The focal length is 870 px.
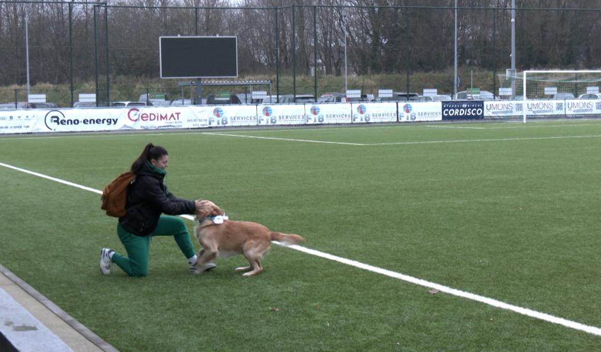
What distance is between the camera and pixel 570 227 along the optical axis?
34.4ft

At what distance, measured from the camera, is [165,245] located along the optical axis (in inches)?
383

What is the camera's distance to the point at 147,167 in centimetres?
787

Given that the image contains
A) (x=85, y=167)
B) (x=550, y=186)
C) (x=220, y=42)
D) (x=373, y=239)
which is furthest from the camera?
(x=220, y=42)

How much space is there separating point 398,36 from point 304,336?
2230 inches

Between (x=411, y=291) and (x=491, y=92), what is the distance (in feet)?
170

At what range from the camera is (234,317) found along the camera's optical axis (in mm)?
6515

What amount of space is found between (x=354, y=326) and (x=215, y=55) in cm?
4031

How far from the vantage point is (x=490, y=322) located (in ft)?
20.5

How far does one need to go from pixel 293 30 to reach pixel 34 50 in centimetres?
2446

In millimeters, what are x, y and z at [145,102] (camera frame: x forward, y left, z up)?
(53563, 9520, 4514)

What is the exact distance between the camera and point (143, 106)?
43.2 meters

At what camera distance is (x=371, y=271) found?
8052mm

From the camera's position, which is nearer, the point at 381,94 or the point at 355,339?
the point at 355,339

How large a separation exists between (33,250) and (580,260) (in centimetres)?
568

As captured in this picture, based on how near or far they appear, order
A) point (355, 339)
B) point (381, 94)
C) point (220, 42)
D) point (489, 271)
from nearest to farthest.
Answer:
point (355, 339), point (489, 271), point (220, 42), point (381, 94)

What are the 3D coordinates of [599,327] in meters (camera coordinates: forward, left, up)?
(6.08, -2.07, -1.05)

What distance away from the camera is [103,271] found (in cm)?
812

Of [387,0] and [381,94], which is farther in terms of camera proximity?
[387,0]

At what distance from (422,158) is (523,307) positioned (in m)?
14.6

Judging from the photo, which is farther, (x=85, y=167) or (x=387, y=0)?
(x=387, y=0)

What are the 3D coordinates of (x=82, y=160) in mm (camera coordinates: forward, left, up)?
(22036, 5501, 404)

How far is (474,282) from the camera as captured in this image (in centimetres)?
754
